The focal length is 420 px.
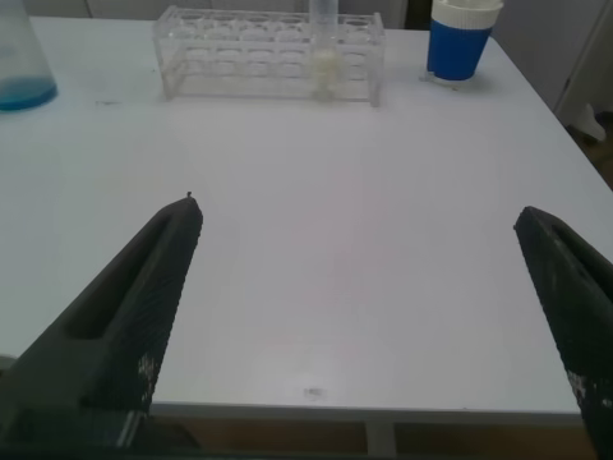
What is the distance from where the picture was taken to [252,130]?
0.422m

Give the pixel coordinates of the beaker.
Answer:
(0, 51)

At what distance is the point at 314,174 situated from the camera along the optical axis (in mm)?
372

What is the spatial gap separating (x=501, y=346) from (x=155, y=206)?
275mm

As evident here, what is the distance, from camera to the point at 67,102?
1.515 feet

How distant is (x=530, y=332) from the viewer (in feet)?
0.835

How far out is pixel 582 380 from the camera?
0.086 meters

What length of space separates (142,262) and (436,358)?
0.198 m

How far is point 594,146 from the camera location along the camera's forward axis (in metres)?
1.644

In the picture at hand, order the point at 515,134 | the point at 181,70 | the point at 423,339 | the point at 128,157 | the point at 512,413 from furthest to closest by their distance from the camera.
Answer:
the point at 181,70, the point at 515,134, the point at 128,157, the point at 423,339, the point at 512,413

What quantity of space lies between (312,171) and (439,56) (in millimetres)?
241

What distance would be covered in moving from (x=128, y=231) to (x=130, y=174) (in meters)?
0.074

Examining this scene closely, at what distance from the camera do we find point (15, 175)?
370 mm

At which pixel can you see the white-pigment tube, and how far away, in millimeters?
(325,58), 437 millimeters

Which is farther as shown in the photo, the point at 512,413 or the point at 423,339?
the point at 423,339

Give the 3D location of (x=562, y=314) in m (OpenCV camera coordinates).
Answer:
(0.060, 0.020, 0.094)

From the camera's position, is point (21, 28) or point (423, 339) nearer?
point (423, 339)

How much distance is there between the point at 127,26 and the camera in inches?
24.39

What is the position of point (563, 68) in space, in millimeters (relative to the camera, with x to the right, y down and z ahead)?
(923, -579, 1442)
